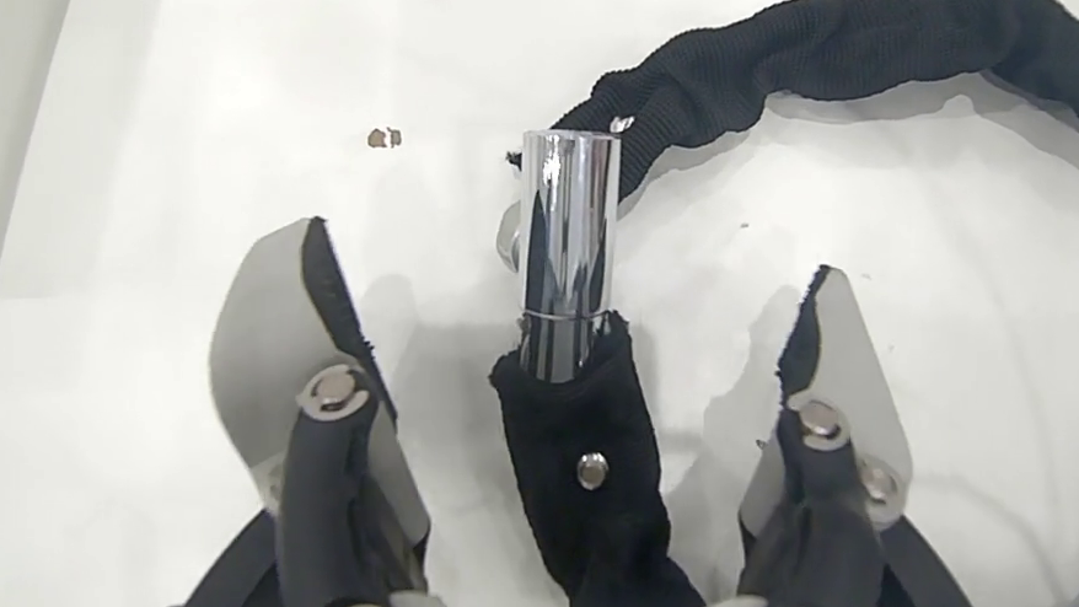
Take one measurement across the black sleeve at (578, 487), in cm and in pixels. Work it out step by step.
True size ≈ 2.8 cm
Opposite edges: (523, 503), (659, 465)
Apparent size = sqrt((659 - 523)^2 + (503 - 465)^2) = 141 px
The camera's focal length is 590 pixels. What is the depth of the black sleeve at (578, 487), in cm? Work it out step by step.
Distance from the camera = focal length * true size / apparent size = 590 * 2.8 / 141 = 11.7 cm
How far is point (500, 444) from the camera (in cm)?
13.9
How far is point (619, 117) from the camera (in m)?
0.142
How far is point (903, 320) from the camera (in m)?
0.139
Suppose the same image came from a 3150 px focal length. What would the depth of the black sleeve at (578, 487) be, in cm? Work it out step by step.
Distance from the camera = focal length * true size / apparent size = 3150 * 2.8 / 141 = 62.6 cm
